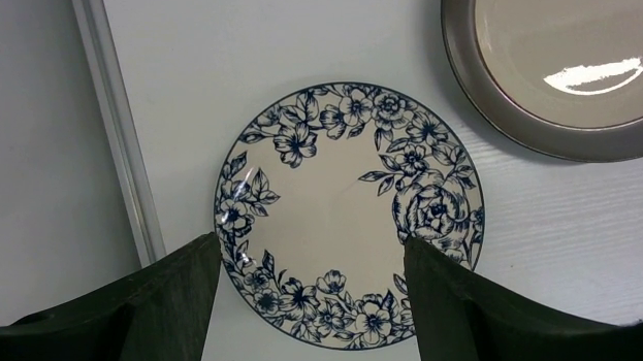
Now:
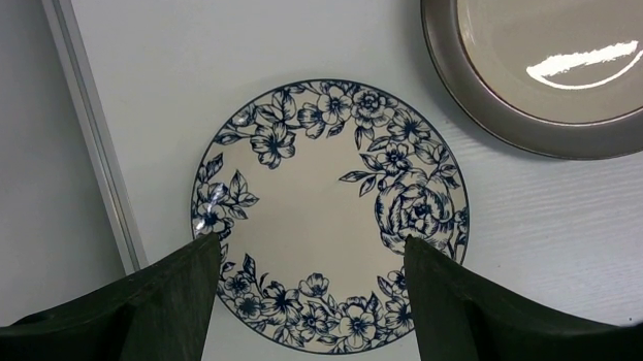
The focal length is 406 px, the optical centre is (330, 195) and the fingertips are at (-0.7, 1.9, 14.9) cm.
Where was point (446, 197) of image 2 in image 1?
[462, 197]
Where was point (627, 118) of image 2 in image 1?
[634, 124]
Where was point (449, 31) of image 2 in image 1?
[467, 39]
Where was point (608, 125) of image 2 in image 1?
[617, 130]
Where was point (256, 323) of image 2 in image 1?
[274, 318]
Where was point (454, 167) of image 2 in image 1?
[470, 168]
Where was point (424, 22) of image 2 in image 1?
[444, 30]
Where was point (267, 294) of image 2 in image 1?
[285, 290]
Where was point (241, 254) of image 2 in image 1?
[261, 250]
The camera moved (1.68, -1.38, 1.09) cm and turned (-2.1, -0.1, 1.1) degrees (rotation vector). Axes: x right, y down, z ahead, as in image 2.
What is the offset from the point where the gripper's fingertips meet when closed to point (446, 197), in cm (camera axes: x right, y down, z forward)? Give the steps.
Match in image 1: (462, 197)
Lens distortion: small
Corrected for the turn = (462, 197) rotated by (2.1, 0.1, -1.1) degrees = (463, 180)
Shift in x = 463 - 446 = 17 px
Pixels from centre = 463 - 330 = 133 px
Depth = (focal length × move right - pixels from centre × move ahead) / shift = (406 × 1.68 - 133 × 1.09) / 17 = (682.08 - 144.97) / 17 = 537.11 / 17 = 31.6 cm
Right of the camera = (x - centre x) × depth / focal length = (446 - 330) × 31.6 / 406 = 9.0 cm
Down from the camera = (y - centre y) × depth / focal length = (197 - 195) × 31.6 / 406 = 0.2 cm
Offset = (right, down, depth) - fingertips = (9.0, 0.2, 31.6) - (-0.7, 1.9, 14.9) = (9.7, -1.7, 16.7) cm
Would closing now pinch that exact spot? no
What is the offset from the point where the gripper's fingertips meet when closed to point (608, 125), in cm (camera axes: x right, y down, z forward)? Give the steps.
Match in image 1: (617, 130)
Lens distortion: small
Corrected for the turn = (617, 130) rotated by (2.1, 0.1, -1.1) degrees = (619, 109)
Shift in y = 109 - 125 = -16 px
Pixels from centre = 109 - 195 = -86 px
Depth = (focal length × move down - pixels from centre × move ahead) / shift = (406 × (-1.38) - (-86) × 1.09) / (-16) = (-560.28 - (-93.74)) / (-16) = -466.54 / (-16) = 29.2 cm
Right of the camera ≈ 20.3 cm
Down from the camera ≈ -5.1 cm
Offset = (right, down, depth) - fingertips = (20.3, -5.1, 29.2) - (-0.7, 1.9, 14.9) = (21.0, -7.0, 14.3) cm
Would closing now pinch that exact spot? no
